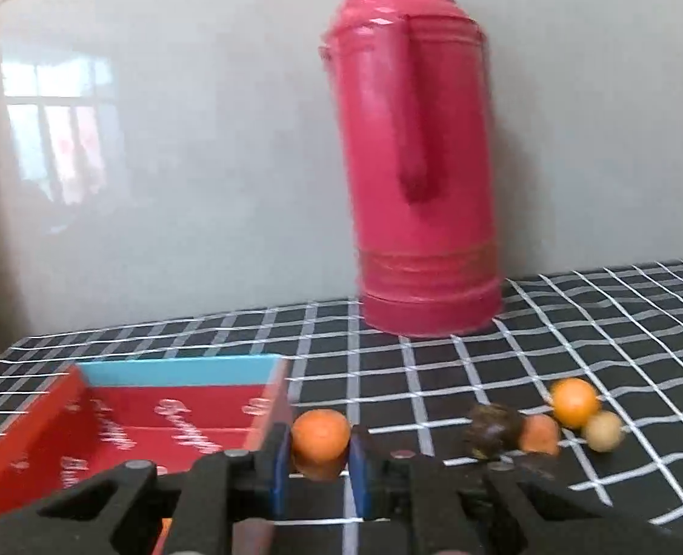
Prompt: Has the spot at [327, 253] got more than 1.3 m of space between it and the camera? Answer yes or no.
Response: No.

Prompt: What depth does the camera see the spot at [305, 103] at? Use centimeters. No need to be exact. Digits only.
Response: 48

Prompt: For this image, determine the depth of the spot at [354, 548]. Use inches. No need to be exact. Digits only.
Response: 7

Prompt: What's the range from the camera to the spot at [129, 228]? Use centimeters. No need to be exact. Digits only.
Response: 52

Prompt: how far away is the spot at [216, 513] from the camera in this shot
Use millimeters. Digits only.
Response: 70

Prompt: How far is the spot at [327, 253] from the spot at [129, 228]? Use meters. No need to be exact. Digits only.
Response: 0.25

